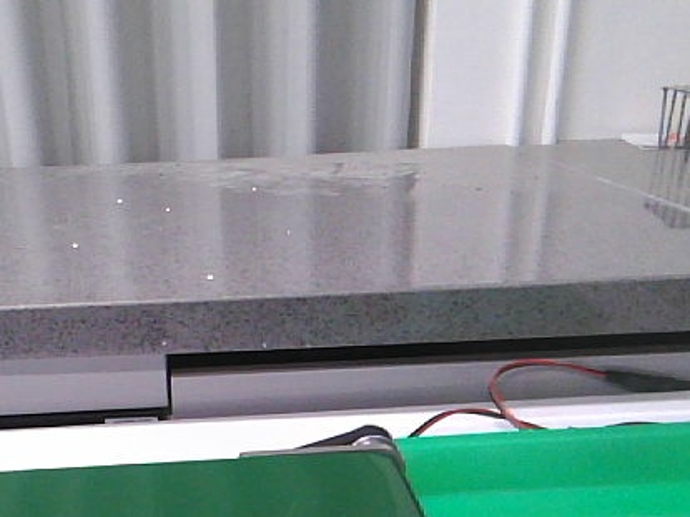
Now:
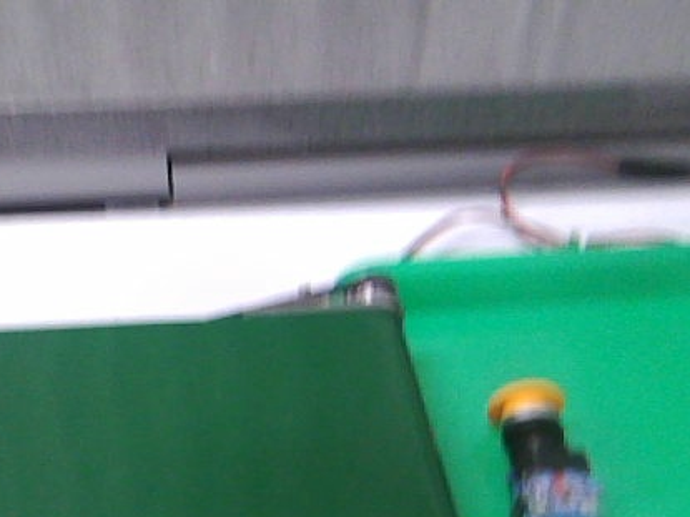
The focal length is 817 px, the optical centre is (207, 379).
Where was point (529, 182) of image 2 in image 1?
[516, 393]
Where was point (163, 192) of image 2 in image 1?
[161, 407]
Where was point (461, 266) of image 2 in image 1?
[461, 446]
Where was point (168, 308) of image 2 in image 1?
hidden
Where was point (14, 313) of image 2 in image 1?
hidden
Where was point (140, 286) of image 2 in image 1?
hidden
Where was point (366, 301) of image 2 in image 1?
[366, 444]
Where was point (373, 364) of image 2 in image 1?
[376, 500]
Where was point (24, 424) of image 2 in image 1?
out of view
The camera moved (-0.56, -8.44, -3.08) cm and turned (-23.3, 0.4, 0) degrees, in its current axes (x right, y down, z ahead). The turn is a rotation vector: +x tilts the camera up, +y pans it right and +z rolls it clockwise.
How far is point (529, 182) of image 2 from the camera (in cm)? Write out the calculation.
Match in image 1: (516, 393)
Lens distortion: small
Without the rotation = (516, 393) rotated by (23.3, -0.4, 0) degrees = (534, 44)
Parallax in y = 44 - 182 = -138 px
Pixels from centre = 44 - 379 = -335 px
Depth = (focal length * move down - pixels from centre * move ahead) / parallax = (817 * (-8.44) - (-335) * (-3.08)) / (-138) = (-6895.48 - 1031.8) / (-138) = -7927.28 / (-138) = 57.4 cm
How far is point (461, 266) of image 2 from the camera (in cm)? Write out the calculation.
Match in image 1: (461, 446)
Lens distortion: small
Without the rotation = (461, 446) rotated by (23.3, -0.4, 0) degrees = (468, 104)
Parallax in y = 104 - 266 = -162 px
Pixels from centre = 104 - 379 = -275 px
Depth = (focal length * move down - pixels from centre * move ahead) / parallax = (817 * (-8.44) - (-275) * (-3.08)) / (-162) = (-6895.48 - 847) / (-162) = -7742.48 / (-162) = 47.8 cm
